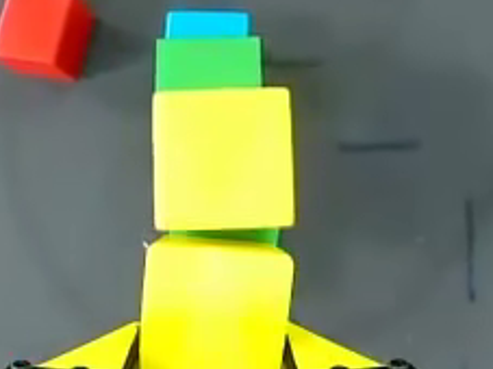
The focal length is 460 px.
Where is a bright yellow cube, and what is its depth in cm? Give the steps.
Position in the image: (224, 146)
Opposite edges: (221, 90), (225, 229)
Size in pixels = sqrt((225 - 221)^2 + (229 - 90)^2) = 139 px
True size ≈ 2.9 cm
Distance = focal length * true size / size in pixels = 460 * 2.9 / 139 = 9.6 cm
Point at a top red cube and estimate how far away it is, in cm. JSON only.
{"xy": [46, 24], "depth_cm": 16.0}
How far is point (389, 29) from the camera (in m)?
0.187
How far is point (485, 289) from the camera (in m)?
0.180
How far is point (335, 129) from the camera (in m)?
0.185
